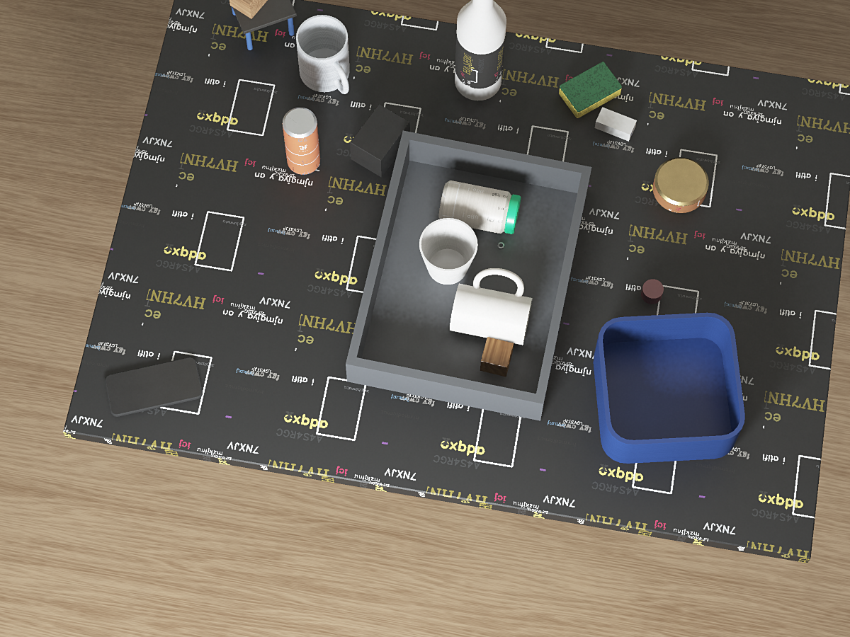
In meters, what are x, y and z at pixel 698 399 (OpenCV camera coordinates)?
(0.415, 0.123, 3.087)

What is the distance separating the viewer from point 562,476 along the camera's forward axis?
3042 millimetres

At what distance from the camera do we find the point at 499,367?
306.9cm

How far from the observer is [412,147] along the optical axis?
319.3cm

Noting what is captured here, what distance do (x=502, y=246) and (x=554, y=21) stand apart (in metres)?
1.14

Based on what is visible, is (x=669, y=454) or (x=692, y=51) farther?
(x=692, y=51)

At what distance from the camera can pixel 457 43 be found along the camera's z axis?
3162 mm

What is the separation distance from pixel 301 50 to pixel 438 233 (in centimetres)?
36.7

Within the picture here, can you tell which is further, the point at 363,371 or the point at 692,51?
the point at 692,51

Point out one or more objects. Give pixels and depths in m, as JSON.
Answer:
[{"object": "mug", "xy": [491, 310], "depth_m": 3.062}, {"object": "phone", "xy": [153, 386], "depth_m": 3.083}]

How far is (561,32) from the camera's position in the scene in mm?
4180

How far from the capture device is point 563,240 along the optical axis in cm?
318.6

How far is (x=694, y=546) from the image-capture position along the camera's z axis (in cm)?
376.8

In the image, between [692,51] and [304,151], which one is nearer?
[304,151]

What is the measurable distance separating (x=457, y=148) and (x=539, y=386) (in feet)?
1.36

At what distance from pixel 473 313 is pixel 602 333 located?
0.644ft

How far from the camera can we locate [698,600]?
146.80 inches

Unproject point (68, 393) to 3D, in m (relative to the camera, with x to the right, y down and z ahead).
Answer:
(-0.680, 0.144, 3.874)
